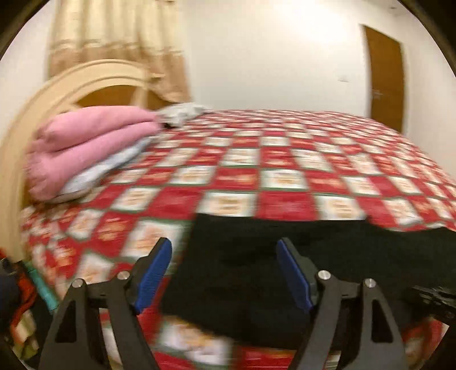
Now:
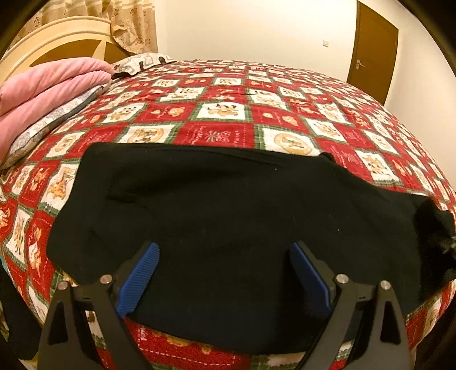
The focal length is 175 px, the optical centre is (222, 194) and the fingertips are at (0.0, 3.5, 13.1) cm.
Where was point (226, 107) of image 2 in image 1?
[285, 174]
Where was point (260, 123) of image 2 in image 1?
[314, 190]
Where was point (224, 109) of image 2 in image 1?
[284, 177]
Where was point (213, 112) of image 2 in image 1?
[277, 180]
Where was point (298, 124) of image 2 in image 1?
[341, 185]
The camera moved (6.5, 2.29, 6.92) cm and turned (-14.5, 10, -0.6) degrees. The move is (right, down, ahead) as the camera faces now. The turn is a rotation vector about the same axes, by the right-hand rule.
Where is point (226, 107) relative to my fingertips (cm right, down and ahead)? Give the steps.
Match in image 1: (285, 174)
Lens distortion: too large to triangulate
Estimated depth ~ 27.7 cm
Right of the camera ~ 0.7 cm
Down from the camera ~ -15.2 cm
From the fingertips = (right, down, depth) - fingertips = (0.7, -15.2, 27.7) - (0.0, 3.5, 13.1) = (0.7, -18.7, 14.6) cm
Between the fingers? no
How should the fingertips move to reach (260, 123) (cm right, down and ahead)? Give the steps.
Match in image 1: (314, 190)
Lens distortion: too large to triangulate
Estimated depth ~ 23.7 cm
Right of the camera ~ 5.4 cm
Down from the camera ~ -10.4 cm
From the fingertips = (right, down, depth) - fingertips = (5.4, -10.4, 23.7) - (0.0, 3.5, 13.1) = (5.4, -13.9, 10.6) cm
Between the fingers? no
